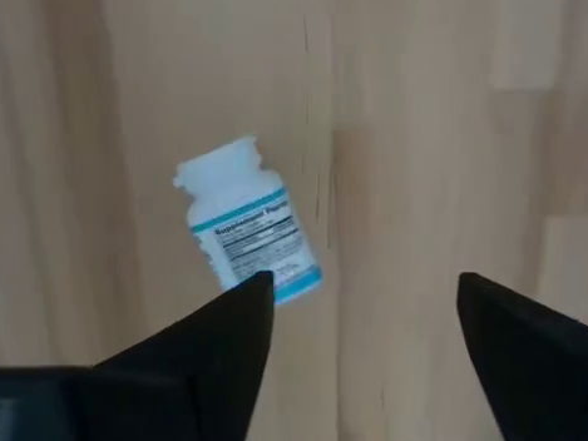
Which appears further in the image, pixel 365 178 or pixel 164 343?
pixel 365 178

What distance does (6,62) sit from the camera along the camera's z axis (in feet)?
0.694

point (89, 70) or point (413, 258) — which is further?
point (413, 258)

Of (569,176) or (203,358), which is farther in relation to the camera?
(569,176)

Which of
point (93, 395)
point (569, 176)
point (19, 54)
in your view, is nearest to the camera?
point (93, 395)

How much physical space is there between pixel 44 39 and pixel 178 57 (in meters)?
0.062

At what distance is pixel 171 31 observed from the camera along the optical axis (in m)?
0.212

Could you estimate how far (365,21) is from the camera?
0.215 metres

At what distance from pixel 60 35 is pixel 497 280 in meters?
0.286

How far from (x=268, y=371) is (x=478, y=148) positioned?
0.631 feet

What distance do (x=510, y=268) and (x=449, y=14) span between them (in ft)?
0.537

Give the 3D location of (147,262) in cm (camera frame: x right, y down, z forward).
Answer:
(-8.3, 2.4, 24.1)

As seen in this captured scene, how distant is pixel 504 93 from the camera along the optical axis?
0.229 m

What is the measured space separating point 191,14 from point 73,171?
0.102 metres

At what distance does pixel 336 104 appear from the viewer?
0.738 feet

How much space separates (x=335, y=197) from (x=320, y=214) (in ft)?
0.045

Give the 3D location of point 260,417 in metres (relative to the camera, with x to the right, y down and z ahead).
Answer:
(-0.022, 0.131, 0.272)

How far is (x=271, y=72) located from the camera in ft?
0.719

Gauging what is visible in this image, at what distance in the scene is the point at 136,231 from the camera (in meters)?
0.236

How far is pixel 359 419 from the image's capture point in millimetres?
279

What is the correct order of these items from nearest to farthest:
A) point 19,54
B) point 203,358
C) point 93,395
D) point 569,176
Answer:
point 93,395
point 203,358
point 19,54
point 569,176

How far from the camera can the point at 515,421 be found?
76mm

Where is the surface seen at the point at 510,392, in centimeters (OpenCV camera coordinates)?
(4.4, 3.5, 7.8)
